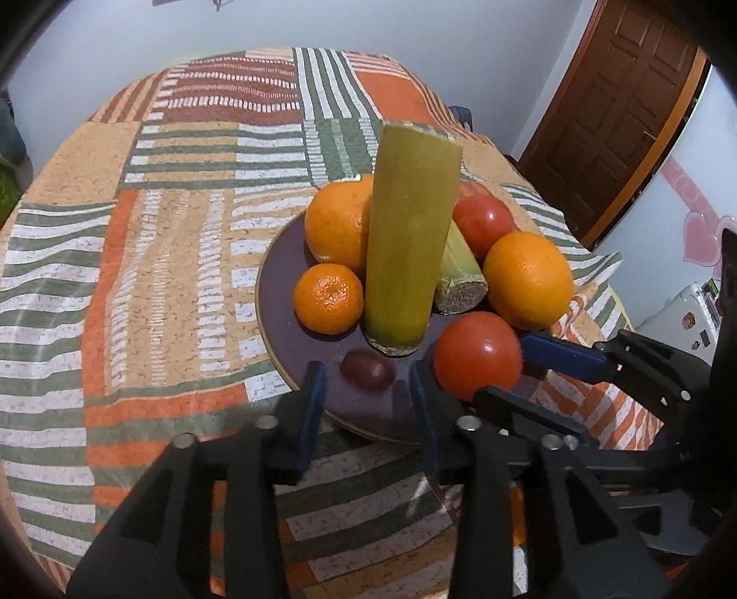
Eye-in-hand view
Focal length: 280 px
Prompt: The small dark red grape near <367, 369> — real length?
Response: 2.8 cm

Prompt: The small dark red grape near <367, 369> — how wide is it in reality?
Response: 1.9 cm

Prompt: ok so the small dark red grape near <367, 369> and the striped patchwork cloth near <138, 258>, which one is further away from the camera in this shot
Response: the striped patchwork cloth

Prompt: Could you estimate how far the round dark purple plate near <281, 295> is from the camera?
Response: 15.3 cm

